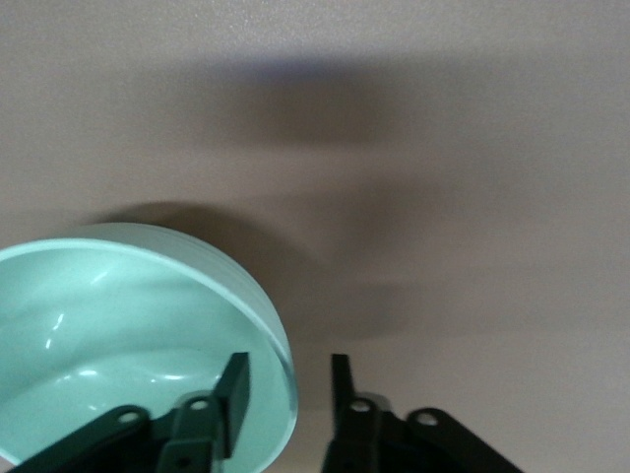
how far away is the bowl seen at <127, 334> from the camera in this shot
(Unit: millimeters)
185 millimeters

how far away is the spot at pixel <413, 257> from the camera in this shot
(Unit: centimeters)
17.8 centimeters

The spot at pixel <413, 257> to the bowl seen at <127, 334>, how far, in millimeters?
143 millimeters

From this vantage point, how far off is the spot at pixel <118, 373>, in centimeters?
18.7 centimeters

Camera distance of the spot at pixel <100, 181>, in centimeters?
16.3 centimeters

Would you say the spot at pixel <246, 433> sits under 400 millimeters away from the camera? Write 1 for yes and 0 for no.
1

